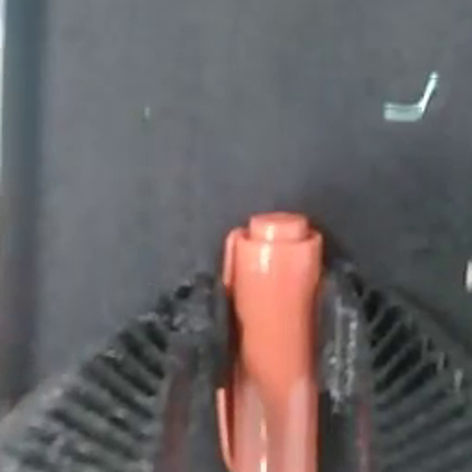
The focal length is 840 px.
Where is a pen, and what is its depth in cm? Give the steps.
Location: (273, 252)
Endpoints: (218, 425), (316, 427)
Apparent size = sqrt((316 - 218)^2 + (427 - 425)^2) = 98 px
Physical size ≈ 1.5 cm
Distance from the camera = focal length * physical size / apparent size = 840 * 1.5 / 98 = 12.9 cm
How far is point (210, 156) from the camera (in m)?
0.123
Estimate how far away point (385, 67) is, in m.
0.119
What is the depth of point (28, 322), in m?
0.129
